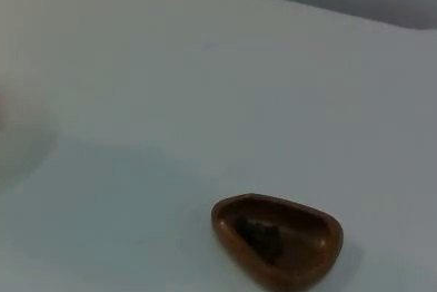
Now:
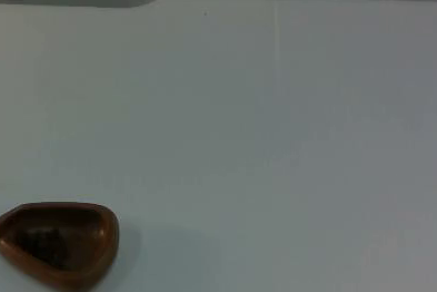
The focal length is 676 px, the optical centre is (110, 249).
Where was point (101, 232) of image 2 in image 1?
[322, 242]
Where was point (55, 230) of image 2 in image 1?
[275, 227]
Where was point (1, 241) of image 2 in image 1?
[222, 222]
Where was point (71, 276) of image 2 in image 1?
[282, 275]
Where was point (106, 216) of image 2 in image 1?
[332, 228]
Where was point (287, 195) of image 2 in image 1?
out of view
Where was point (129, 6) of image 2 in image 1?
[409, 27]
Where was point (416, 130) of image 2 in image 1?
out of view
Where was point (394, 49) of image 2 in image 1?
out of view
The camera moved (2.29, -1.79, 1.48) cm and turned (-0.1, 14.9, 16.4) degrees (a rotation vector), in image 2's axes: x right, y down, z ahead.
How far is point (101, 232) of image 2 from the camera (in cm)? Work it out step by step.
In image 1: (322, 242)
Lens distortion: small
Without the rotation = (322, 242) rotated by (0.1, -14.9, -16.4) degrees = (132, 209)
Shift in x = 132 - 101 = 31 px
Pixels from centre = 132 - 110 = 22 px
Depth = (focal length · move right - pixels from centre · move ahead) / shift = (676 · 2.29 - 22 · 1.48) / 31 = (1548.04 - 32.56) / 31 = 1515.48 / 31 = 48.9 cm
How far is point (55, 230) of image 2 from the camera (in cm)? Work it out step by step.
In image 1: (275, 227)
Lens distortion: small
Without the rotation = (275, 227) rotated by (0.1, -14.9, -16.4) degrees = (86, 207)
Shift in x = 86 - 55 = 31 px
Pixels from centre = 86 - 110 = -24 px
Depth = (focal length · move right - pixels from centre · move ahead) / shift = (676 · 2.29 - (-24) · 1.48) / 31 = (1548.04 - (-35.52)) / 31 = 1583.56 / 31 = 51.1 cm
